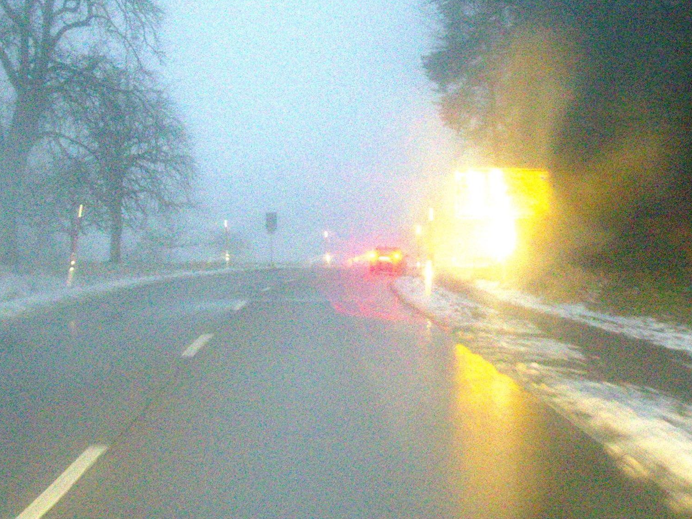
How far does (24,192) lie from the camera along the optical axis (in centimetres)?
5450

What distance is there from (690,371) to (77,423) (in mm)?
9367

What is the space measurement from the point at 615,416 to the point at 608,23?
18.3 metres

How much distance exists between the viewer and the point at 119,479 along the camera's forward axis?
31.9ft

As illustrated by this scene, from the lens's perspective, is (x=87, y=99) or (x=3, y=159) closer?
(x=3, y=159)

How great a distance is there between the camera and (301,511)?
8.58 m

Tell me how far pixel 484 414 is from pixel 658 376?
120 ft

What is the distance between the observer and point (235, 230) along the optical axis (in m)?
72.0

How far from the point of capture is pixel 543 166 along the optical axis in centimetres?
5443

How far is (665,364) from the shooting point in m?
19.8

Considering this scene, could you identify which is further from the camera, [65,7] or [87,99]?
[65,7]

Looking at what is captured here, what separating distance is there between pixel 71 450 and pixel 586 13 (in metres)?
20.4

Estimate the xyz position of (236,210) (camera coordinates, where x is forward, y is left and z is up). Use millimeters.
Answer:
(72004, 5002, 2224)

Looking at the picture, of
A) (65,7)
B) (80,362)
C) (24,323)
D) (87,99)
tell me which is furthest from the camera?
(65,7)

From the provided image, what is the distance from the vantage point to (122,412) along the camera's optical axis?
13300 millimetres

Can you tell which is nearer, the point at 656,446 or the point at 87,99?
the point at 656,446

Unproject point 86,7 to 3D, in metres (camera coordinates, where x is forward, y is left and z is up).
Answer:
(56.62, 9.30, 8.96)

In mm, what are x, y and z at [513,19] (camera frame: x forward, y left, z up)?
(54051, -5741, 8198)

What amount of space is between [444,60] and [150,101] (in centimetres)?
1058

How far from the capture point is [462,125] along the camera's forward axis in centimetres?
5461

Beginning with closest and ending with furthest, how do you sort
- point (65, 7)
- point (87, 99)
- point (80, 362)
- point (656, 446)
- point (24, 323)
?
point (656, 446) → point (80, 362) → point (24, 323) → point (87, 99) → point (65, 7)

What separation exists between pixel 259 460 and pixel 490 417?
1755 inches

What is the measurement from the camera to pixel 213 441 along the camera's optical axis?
11379mm
